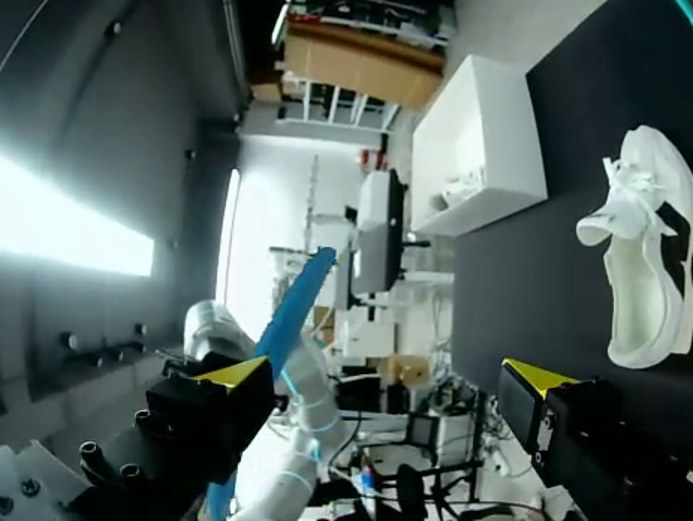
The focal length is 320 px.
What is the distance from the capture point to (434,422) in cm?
175.3

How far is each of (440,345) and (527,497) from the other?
1.51 metres

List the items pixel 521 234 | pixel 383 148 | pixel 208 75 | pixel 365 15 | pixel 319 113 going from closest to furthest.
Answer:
pixel 521 234 < pixel 365 15 < pixel 208 75 < pixel 319 113 < pixel 383 148

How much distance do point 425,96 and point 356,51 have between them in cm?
96.0

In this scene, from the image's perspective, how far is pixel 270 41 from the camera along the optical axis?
3.87 m

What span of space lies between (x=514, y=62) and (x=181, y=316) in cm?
512.6

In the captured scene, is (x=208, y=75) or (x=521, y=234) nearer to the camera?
(x=521, y=234)

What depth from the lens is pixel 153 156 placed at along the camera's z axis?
3.30 m

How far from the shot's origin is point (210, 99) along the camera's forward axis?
4.12 m

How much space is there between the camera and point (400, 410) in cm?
240.4

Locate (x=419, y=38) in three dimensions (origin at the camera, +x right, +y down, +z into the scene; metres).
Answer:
(0.703, -2.357, 2.691)

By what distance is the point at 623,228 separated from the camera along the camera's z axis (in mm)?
203

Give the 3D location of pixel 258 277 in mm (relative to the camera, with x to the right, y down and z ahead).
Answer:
(-1323, 258, 4609)

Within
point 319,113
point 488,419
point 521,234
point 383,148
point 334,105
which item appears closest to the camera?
point 521,234

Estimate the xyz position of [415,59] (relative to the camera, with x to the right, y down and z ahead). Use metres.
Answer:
(0.674, -2.150, 2.831)

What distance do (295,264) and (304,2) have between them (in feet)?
8.94

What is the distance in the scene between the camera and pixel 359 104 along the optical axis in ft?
14.43

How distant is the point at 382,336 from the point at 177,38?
14.814ft

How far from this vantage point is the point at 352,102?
15.377ft

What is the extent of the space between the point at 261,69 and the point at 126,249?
11.759 feet

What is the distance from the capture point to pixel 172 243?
4.23 metres

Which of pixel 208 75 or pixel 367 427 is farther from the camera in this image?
pixel 208 75

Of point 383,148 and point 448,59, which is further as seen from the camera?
point 383,148
